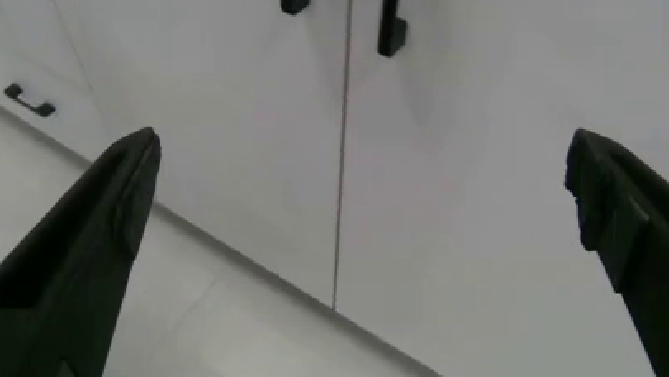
Question: Let me know the depth of point <384, 161>. Tell me briefly.
Answer: I'd estimate 458 millimeters.

Question: I need to know which of point <288, 250> and point <179, 354> is farther from the camera. Tell me briefly.
Answer: Point <179, 354> is the more distant one.

Question: Determine whether point <443, 291> is positioned at a distance of less than 400 millimeters from the camera.
Answer: No.

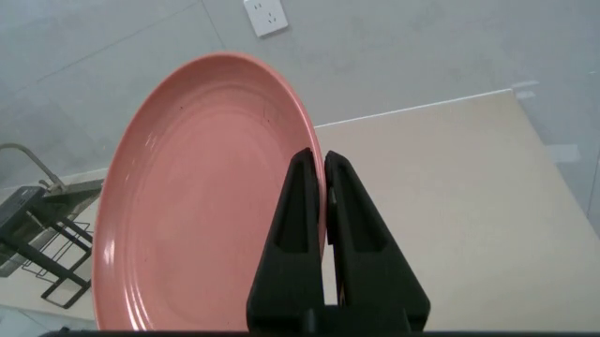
Question: Let me know the depth of point <35, 167>. Tell me briefly.
Answer: I'd estimate 1320 millimeters.

Question: I need to know which of point <84, 148> and point <39, 256> is farther from the camera. Tell me briefly.
Answer: Point <84, 148> is the more distant one.

Question: Determine whether point <293, 188> is positioned at a distance of less than 50 millimeters from the camera.
Answer: No.

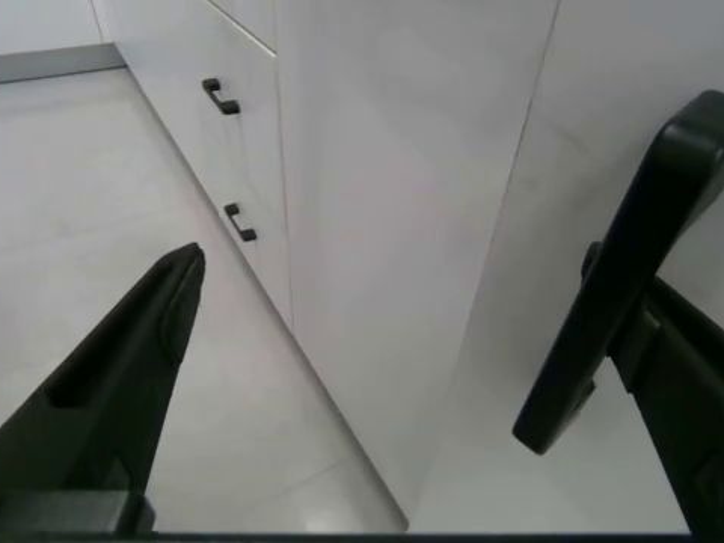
Question: Let me know the depth of point <350, 202>. Tell me briefly.
Answer: I'd estimate 428 millimeters.

Question: I need to know which of point <507, 139> and point <208, 347> is farther from the camera. Tell me briefly.
Answer: Point <208, 347> is the more distant one.

Question: Determine whether point <62, 376> is positioned at a distance of less than 100 millimeters from the camera.
Answer: Yes.

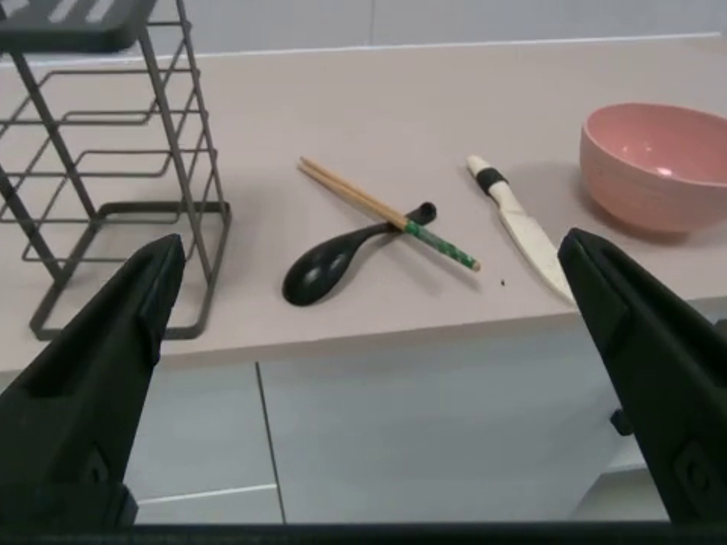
Question: Let me know the depth of point <309, 489>. Tell me briefly.
Answer: I'd estimate 512 millimeters.

Question: I need to know which of point <659, 132> and point <571, 84> is farther from the camera. Tell me briefly.
Answer: Point <571, 84> is the more distant one.

Question: Determine whether point <184, 509> is positioned at a distance of less than 230 millimeters from the camera.
Answer: No.

